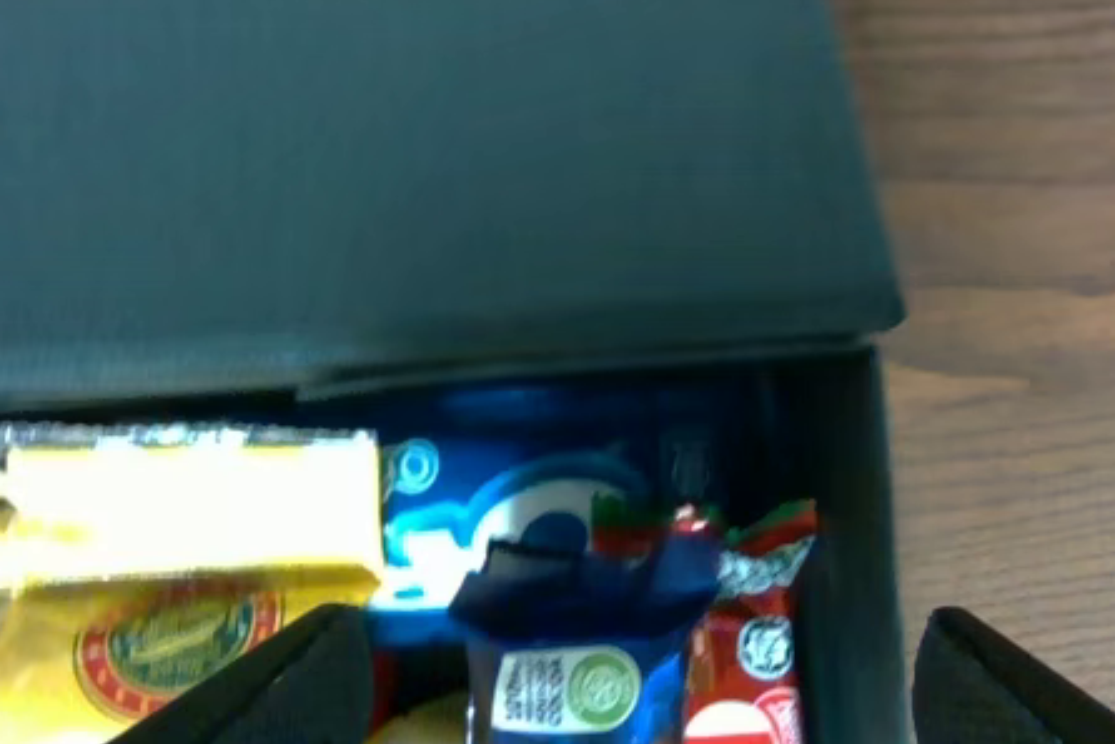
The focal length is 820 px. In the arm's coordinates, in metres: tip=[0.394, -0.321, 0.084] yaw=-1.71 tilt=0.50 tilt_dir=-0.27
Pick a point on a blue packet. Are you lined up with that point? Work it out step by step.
Blue packet: at (575, 620)
Where the gripper would land: (613, 582)
Gap right in the picture ≈ -0.006 m
Gap up in the picture ≈ -0.004 m
Picture right, in the arm's axes = (cos(yaw), sin(yaw)) = (cos(-1.71), sin(-1.71)) = (-0.139, -0.990)
Picture up, in the arm's axes = (-sin(yaw), cos(yaw)) = (0.990, -0.139)
Move = gap right × picture right + gap up × picture up = -0.006 × (-0.139, -0.990) + (-0.004) × (0.990, -0.139) = (-0.003, 0.006) m
Target = tip + move = (0.394, -0.321) + (-0.003, 0.006) = (0.391, -0.315) m
Distance to move = √((-0.003)² + 0.006²) = 0.007 m
Lined up (within 0.02 m)? 0.007 < 0.02, so yes
